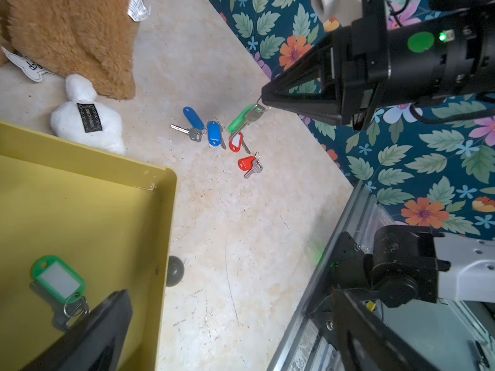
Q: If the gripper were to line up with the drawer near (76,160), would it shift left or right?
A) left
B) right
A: A)
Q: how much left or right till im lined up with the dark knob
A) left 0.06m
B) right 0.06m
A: A)
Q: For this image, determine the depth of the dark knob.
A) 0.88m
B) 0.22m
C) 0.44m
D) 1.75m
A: B)
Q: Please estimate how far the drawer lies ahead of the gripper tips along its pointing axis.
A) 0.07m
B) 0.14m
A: B)
